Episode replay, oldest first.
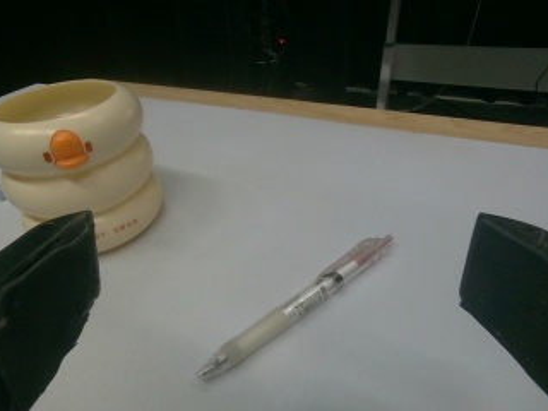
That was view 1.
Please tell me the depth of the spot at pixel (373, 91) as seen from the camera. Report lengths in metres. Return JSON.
{"answer_m": 1.82}
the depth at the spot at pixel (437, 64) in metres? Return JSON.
{"answer_m": 1.57}
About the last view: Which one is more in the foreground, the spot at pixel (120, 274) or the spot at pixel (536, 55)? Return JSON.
{"answer": "spot at pixel (120, 274)"}
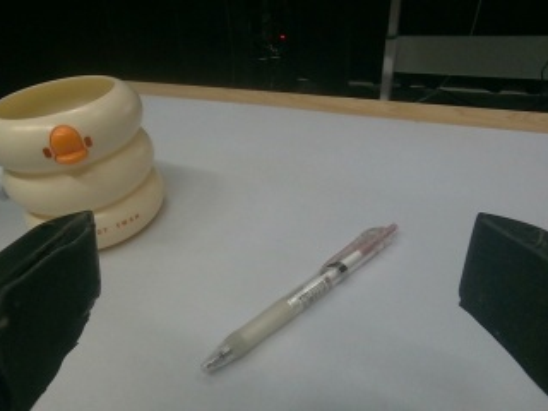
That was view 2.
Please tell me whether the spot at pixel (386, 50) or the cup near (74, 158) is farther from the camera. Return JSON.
{"answer": "spot at pixel (386, 50)"}
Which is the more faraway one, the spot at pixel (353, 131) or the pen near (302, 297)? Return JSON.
{"answer": "spot at pixel (353, 131)"}
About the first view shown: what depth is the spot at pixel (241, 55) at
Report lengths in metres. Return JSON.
{"answer_m": 1.68}
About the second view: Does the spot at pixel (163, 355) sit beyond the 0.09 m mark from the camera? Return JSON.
{"answer": true}
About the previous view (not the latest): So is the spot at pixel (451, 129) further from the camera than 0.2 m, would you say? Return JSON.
{"answer": true}
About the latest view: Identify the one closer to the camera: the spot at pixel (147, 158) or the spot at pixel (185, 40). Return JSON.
{"answer": "spot at pixel (147, 158)"}
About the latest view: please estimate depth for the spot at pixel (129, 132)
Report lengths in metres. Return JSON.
{"answer_m": 0.23}
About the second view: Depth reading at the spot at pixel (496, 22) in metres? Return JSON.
{"answer_m": 1.54}
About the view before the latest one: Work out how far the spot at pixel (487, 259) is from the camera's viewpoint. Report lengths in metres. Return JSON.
{"answer_m": 0.08}
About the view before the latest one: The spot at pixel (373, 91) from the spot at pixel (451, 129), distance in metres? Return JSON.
{"answer_m": 1.48}
